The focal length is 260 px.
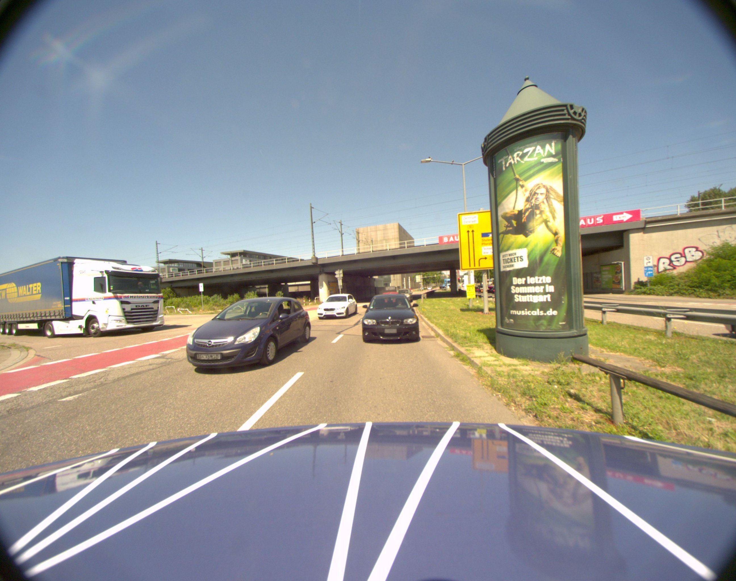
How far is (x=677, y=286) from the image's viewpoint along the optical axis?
20.8 m

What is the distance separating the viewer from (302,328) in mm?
7632

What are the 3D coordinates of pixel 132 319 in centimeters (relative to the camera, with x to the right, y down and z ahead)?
(-1173, 129, 1277)

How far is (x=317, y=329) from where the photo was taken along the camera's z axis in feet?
38.2

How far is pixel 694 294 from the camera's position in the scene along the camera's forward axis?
742 inches

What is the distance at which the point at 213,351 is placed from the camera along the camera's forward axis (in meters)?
4.81

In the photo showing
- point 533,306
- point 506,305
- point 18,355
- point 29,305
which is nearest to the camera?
point 533,306

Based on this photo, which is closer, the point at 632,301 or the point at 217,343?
the point at 217,343

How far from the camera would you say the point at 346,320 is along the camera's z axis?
14.7m

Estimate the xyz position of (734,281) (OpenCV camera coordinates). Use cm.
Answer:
(2472, -82, 1750)

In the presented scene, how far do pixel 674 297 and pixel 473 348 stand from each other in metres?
25.4

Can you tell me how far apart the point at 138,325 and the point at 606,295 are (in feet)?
122

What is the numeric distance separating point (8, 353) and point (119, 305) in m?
3.53

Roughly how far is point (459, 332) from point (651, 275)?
1034 inches

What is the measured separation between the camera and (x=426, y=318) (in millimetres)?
12655

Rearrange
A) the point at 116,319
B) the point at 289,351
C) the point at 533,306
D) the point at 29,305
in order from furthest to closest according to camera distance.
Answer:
the point at 29,305 → the point at 116,319 → the point at 289,351 → the point at 533,306

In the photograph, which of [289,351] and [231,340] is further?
[289,351]

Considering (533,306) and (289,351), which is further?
(289,351)

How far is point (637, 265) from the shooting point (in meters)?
23.6

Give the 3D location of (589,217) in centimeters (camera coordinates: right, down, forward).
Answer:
(2127, -732, 2504)

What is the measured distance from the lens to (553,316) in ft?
14.4

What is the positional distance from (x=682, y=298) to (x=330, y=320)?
2604cm

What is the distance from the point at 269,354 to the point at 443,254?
30.7m
